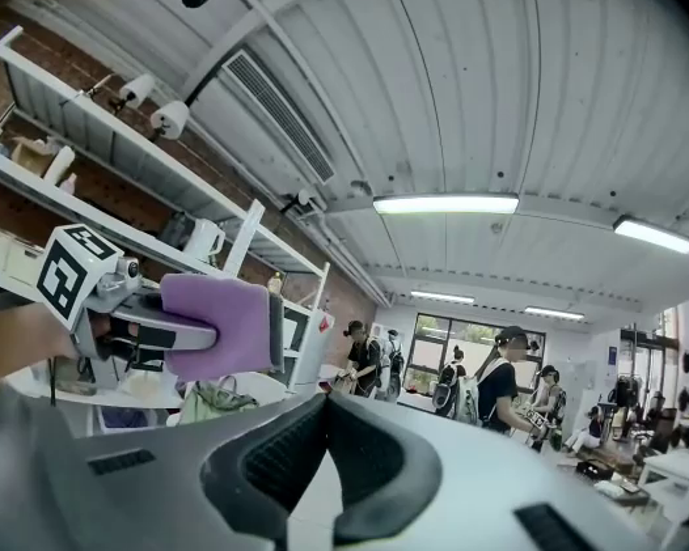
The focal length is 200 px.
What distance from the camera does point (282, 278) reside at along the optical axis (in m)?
2.28

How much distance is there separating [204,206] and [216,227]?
9.79 inches

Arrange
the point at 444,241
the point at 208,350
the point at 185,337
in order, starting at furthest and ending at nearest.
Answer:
the point at 444,241, the point at 208,350, the point at 185,337

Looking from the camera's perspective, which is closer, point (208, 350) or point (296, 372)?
point (208, 350)

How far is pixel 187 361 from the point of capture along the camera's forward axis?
16.1 cm

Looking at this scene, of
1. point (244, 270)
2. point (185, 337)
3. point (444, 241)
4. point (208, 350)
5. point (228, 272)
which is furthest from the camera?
point (444, 241)

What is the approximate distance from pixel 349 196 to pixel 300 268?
3.494ft

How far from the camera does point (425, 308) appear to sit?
4956 mm

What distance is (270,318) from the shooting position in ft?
0.70

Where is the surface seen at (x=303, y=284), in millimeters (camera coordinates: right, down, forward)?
(-579, 125, 2737)

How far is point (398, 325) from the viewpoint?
4988 mm

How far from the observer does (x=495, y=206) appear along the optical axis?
1.32m

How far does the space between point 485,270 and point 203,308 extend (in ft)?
12.07

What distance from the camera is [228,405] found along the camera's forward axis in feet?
3.00

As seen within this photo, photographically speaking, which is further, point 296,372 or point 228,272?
point 296,372

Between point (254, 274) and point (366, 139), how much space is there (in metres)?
1.70

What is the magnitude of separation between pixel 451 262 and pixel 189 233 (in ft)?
11.07

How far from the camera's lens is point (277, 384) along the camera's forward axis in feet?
3.62

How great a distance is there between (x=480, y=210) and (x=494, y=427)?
1.54 m

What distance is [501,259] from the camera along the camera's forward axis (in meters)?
2.52

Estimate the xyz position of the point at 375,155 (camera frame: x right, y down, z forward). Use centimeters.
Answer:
(29.2, -112.0, 171.5)

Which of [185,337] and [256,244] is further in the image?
[256,244]

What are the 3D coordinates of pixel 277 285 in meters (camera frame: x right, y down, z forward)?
(-0.559, 0.082, 1.584)
